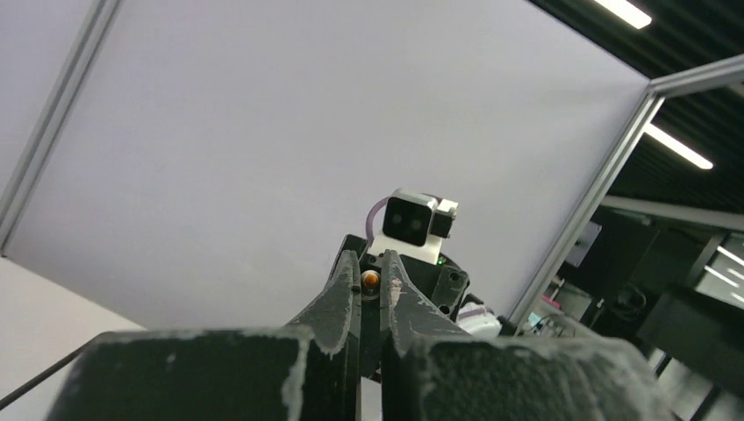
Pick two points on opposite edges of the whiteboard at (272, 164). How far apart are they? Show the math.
Physical size ≈ 113.3 cm
Edge pixels: (48, 164), (600, 164)
Apparent size = 600 − 48 = 552 px
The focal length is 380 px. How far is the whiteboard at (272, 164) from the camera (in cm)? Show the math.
Distance = focal length × physical size ÷ apparent size = 380 × 113.3 ÷ 552 = 78.0 cm
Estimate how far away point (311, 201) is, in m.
0.784
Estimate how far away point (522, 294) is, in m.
0.827
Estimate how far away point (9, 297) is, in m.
0.629
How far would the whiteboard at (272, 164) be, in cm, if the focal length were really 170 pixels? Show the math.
Distance = focal length × physical size ÷ apparent size = 170 × 113.3 ÷ 552 = 34.9 cm
